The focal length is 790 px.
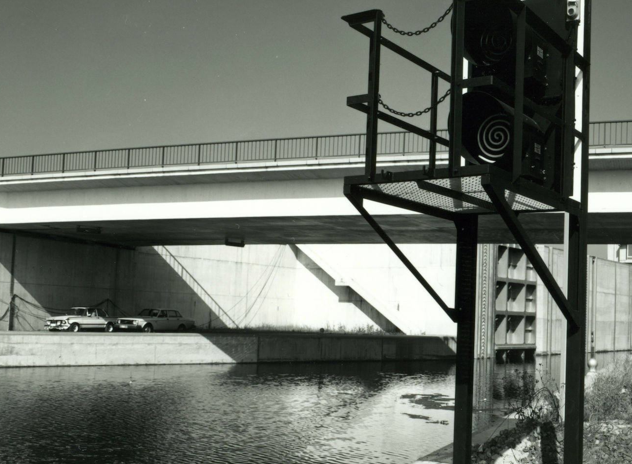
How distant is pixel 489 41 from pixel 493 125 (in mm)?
689

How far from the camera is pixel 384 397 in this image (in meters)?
25.5

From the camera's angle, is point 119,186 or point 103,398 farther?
point 119,186

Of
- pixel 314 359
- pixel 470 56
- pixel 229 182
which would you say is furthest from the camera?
pixel 314 359

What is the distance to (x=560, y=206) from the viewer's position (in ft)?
20.0

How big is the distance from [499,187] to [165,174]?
1059 inches

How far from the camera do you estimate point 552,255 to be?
43.4 metres

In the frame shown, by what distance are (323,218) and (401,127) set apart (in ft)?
78.1

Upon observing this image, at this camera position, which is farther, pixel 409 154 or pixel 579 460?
pixel 409 154

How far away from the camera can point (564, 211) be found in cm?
632

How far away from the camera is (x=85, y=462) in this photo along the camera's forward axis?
45.3 ft

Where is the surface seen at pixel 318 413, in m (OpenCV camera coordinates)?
(0.07, 4.79, 21.00)

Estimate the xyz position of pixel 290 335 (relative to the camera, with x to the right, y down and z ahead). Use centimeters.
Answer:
(-132, 551, 4258)

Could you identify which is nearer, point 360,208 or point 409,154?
point 360,208

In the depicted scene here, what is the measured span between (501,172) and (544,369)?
33.0 meters

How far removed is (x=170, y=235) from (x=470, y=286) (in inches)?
1368

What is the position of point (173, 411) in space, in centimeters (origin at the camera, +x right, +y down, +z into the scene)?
(-362, 459, 2065)

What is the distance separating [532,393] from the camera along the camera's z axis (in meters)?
12.1

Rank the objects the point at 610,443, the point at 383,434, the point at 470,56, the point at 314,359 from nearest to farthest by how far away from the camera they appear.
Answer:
the point at 470,56 → the point at 610,443 → the point at 383,434 → the point at 314,359

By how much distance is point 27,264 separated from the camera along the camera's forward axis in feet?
132

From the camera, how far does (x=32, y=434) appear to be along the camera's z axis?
16397 millimetres

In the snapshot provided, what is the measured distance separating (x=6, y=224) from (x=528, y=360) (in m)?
32.6

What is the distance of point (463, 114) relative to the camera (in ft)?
18.9
